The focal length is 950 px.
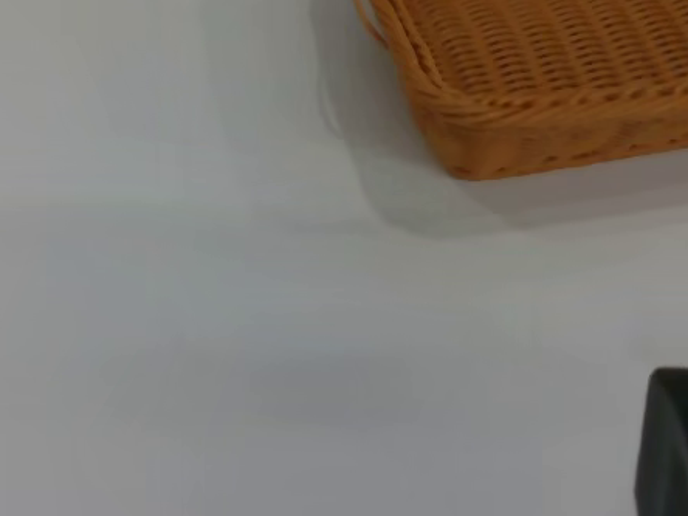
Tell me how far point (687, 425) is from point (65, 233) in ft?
1.255

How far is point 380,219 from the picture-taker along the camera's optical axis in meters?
0.457

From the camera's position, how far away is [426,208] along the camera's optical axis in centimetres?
46.0

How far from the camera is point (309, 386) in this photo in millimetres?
414

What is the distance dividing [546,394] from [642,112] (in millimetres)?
128

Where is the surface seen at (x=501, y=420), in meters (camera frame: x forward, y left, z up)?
(0.410, -0.068, -0.070)

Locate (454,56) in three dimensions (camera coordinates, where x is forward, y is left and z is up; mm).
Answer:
(502, -59, 108)

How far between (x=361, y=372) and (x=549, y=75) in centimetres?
19.5

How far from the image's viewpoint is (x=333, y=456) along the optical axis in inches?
15.70

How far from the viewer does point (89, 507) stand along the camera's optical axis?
386mm

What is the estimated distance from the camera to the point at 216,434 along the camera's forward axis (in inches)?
15.80

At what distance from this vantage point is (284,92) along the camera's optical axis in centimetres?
49.5

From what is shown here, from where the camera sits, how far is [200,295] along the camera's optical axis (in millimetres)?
435

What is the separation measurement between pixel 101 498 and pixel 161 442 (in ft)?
0.103

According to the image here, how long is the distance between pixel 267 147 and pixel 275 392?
13.2cm

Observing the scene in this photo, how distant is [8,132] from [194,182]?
0.098 metres

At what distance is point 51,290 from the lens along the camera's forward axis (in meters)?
0.434

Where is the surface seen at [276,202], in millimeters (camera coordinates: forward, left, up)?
(463, 33, 27)
